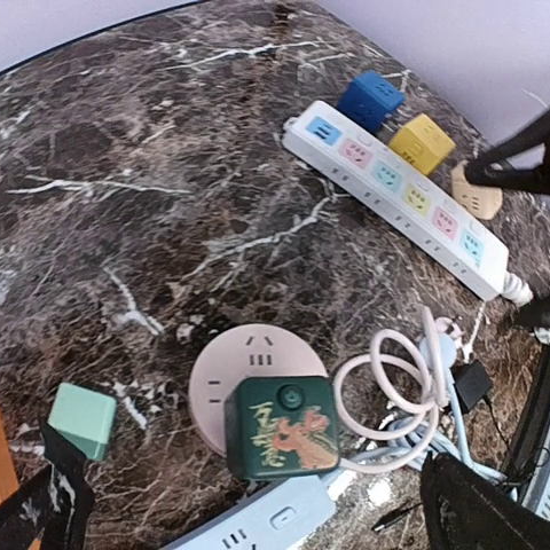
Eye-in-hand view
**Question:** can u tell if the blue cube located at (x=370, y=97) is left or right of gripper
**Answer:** right

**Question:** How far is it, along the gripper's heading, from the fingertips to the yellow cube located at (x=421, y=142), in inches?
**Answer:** 14.7

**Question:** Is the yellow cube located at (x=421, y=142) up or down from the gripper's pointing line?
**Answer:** up

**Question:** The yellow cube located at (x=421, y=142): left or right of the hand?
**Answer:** right

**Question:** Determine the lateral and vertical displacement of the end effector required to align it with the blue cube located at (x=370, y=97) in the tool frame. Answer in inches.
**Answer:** right 5.2 and up 4.3

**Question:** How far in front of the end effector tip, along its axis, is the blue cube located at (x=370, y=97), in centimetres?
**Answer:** 40.8

